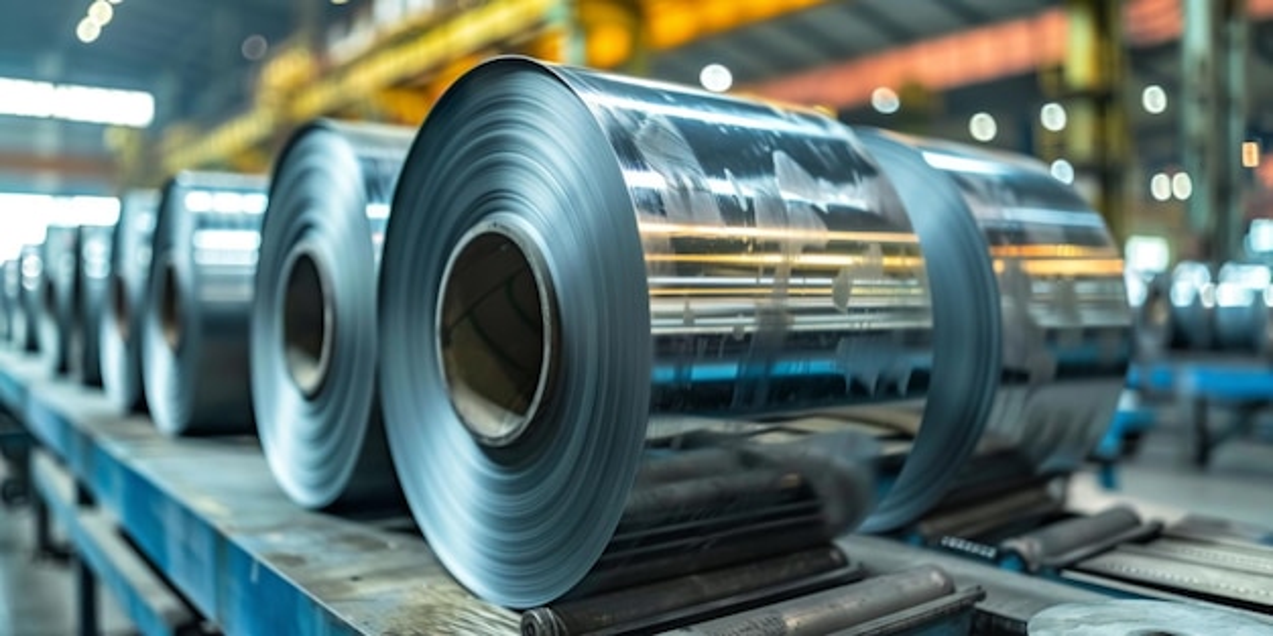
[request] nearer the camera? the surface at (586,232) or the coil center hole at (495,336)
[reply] surface at (586,232)
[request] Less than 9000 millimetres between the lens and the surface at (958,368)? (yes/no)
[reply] yes
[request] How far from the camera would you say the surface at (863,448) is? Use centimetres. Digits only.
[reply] 357.1
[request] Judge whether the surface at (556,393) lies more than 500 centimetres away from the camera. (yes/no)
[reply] no
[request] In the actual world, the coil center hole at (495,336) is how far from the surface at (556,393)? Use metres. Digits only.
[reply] 0.523
